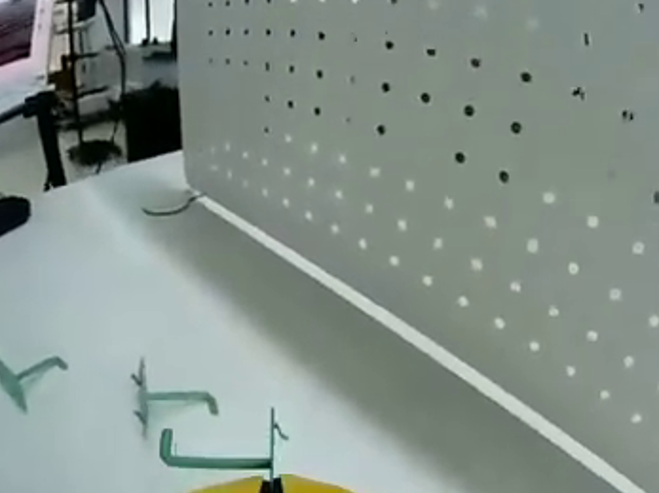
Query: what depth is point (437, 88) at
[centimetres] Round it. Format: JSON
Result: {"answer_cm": 19}
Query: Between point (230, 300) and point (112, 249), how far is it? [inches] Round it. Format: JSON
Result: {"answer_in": 5}
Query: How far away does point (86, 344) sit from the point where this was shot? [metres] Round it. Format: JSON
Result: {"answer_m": 0.22}
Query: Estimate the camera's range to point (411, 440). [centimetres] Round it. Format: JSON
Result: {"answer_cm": 19}
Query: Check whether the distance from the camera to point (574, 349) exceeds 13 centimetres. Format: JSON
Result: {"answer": true}
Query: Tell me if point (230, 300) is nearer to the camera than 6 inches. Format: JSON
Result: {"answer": false}
